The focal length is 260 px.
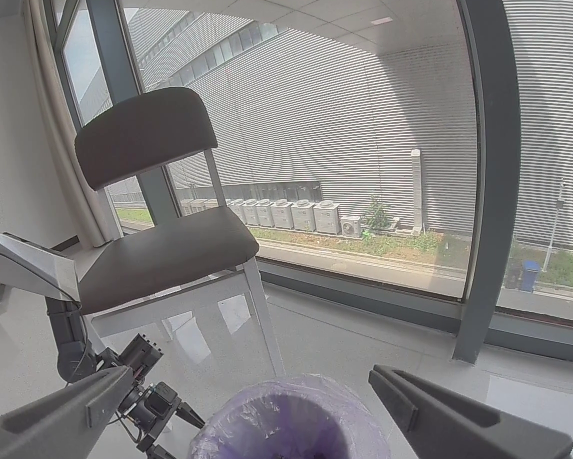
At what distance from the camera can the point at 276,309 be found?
2.953 ft

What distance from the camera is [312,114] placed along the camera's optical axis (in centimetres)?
69.6

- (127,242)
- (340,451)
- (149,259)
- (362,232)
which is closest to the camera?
(340,451)

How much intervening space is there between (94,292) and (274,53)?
754 millimetres

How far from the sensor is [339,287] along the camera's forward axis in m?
0.845

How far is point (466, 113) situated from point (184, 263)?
2.053ft

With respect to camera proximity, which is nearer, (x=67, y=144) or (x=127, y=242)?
(x=127, y=242)

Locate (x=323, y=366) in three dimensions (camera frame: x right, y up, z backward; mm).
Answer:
(105, -358, -637)

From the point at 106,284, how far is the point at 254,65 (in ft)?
2.401

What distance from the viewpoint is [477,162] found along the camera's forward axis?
19.47 inches

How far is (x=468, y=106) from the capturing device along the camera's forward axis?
1.510 ft

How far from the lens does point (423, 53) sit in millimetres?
467

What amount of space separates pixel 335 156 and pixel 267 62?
345 mm

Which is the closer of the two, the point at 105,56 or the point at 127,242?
the point at 127,242

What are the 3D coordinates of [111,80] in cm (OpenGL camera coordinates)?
(-81.9, 74.5, -98.2)

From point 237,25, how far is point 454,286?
0.982 meters

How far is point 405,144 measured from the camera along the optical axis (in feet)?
1.915

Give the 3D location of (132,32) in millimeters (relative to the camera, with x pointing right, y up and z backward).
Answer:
(-733, 1014, -978)

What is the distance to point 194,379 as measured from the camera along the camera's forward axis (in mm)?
654

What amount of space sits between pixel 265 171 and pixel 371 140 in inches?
15.13

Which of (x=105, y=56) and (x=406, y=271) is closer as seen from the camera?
(x=406, y=271)

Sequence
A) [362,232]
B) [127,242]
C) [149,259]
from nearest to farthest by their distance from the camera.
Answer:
[149,259], [127,242], [362,232]

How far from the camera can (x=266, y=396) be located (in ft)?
1.176
